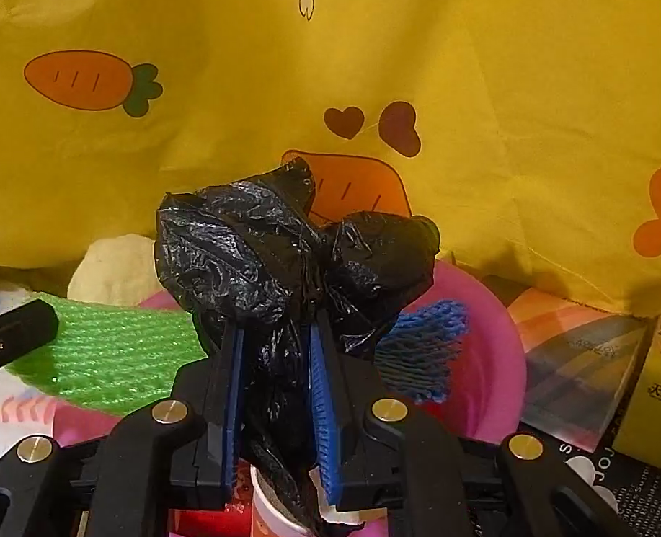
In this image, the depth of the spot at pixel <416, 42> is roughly 12 inches.
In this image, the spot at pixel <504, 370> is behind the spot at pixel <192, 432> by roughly 4 inches.
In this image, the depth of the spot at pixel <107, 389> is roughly 6 inches.
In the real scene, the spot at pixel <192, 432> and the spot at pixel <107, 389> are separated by 4 inches, point to point.
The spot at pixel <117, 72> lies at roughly 18 inches from the camera.
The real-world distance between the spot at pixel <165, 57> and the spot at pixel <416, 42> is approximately 13 inches.
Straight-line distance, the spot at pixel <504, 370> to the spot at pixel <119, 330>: 7 inches.
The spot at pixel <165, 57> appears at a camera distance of 18 inches.
